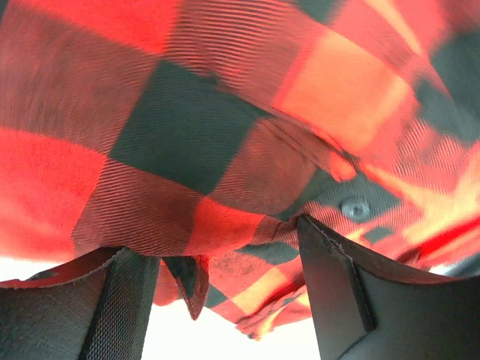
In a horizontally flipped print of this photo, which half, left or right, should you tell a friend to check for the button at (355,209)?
Left

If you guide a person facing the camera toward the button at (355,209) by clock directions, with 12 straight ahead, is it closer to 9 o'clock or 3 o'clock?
9 o'clock

